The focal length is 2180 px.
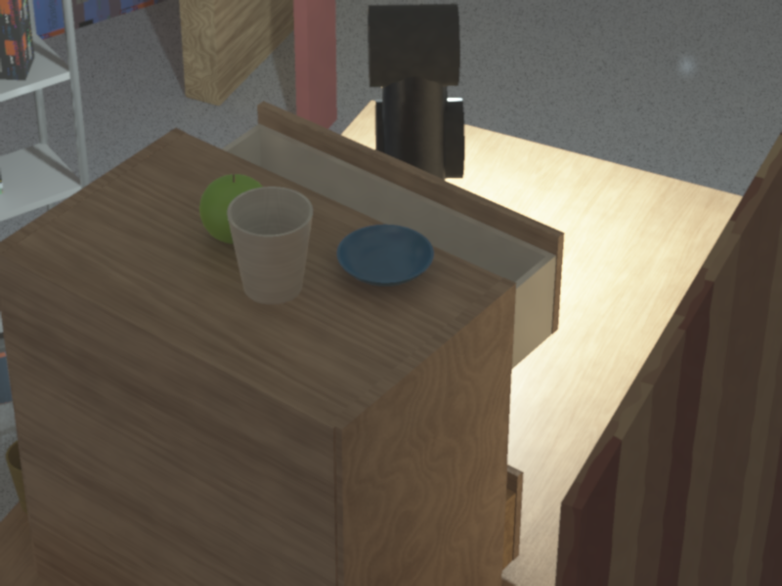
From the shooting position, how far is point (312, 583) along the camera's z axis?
89.32 inches

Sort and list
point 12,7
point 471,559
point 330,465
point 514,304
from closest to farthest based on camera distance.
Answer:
point 330,465, point 514,304, point 471,559, point 12,7

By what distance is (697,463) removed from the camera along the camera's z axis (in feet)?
7.816

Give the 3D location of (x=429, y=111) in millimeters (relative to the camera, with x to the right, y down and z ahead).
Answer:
(49, -228, 2752)

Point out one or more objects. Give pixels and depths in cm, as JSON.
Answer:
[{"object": "cup", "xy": [271, 241], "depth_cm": 219.9}]

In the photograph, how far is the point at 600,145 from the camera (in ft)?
15.750

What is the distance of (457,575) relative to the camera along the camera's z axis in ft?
8.066

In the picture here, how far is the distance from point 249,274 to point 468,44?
2962mm

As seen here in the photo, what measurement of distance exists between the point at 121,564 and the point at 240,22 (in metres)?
2.572

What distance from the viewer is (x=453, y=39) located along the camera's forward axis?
271.4 cm

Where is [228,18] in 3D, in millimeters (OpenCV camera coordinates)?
(-360, -609, 4832)

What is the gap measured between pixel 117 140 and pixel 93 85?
236 mm

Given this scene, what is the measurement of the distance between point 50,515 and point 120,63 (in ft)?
8.687

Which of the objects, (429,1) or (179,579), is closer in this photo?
(179,579)

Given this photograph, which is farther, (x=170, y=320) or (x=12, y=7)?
(x=12, y=7)

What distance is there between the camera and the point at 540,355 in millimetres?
2968

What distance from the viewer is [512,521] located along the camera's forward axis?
258.8 centimetres

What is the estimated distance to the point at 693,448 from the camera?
2.340 meters
